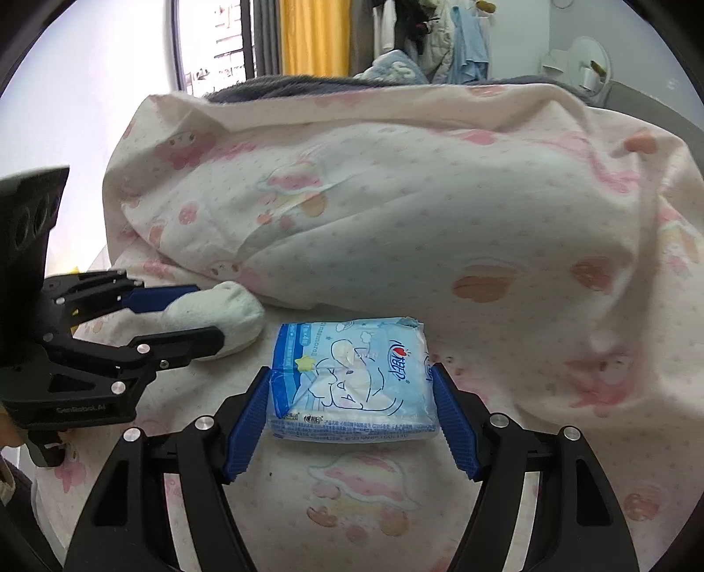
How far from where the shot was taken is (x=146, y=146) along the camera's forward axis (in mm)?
205

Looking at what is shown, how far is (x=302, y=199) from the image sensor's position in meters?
0.143

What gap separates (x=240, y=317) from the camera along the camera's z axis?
15.2 cm

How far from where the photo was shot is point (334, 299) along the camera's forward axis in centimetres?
15.8

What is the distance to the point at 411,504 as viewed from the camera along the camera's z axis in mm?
101

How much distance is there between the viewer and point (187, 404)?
0.140 metres

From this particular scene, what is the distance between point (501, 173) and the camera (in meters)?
0.096

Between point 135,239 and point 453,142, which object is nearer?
point 453,142

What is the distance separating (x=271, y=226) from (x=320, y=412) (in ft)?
0.347

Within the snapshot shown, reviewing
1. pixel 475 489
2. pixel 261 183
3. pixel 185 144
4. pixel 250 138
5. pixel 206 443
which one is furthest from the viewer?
pixel 185 144

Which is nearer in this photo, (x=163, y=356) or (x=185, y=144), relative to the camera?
(x=163, y=356)

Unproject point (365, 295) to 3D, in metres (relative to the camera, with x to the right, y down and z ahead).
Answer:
(0.008, 0.000, 0.148)

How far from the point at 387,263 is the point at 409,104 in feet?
0.349

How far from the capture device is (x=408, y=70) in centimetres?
40.3

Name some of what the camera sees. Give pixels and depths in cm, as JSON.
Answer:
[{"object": "light blue tissue packet", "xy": [352, 380], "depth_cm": 10.7}, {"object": "sock", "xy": [219, 317], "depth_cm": 14.3}]

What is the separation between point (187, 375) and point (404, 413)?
144mm

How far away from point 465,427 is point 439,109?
0.171 metres

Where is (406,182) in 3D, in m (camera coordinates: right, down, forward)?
(0.026, -0.053, 0.116)
